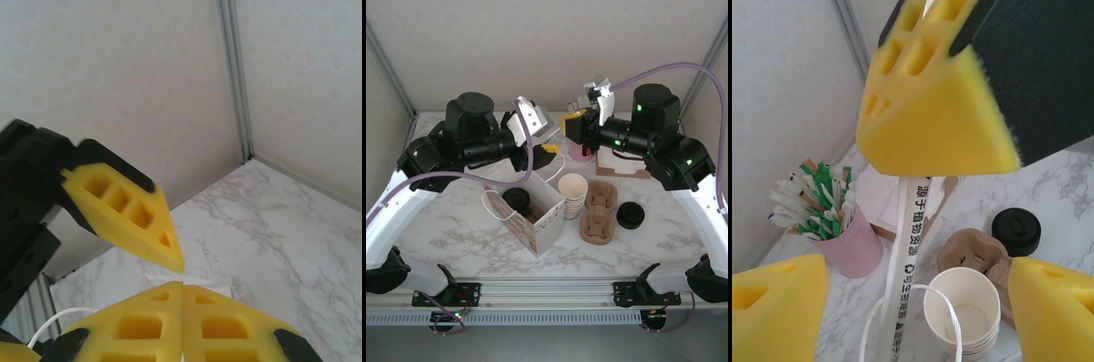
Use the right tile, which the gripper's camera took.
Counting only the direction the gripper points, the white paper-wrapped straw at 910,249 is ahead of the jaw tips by 0.6cm.
